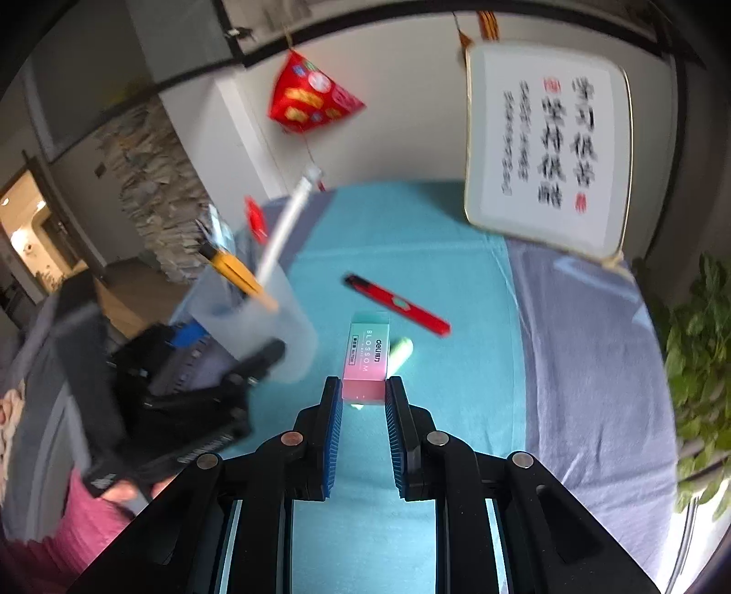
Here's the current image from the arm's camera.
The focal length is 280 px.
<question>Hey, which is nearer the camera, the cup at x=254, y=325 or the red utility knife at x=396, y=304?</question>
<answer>the cup</answer>
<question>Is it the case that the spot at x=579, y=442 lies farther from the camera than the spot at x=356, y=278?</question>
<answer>no</answer>
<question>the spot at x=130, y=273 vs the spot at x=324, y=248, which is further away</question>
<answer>the spot at x=130, y=273</answer>
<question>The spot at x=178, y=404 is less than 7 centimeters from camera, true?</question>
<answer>no</answer>
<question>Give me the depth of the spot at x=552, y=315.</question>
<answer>20.7 centimeters</answer>
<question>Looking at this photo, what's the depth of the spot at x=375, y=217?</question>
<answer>36.7 centimeters</answer>
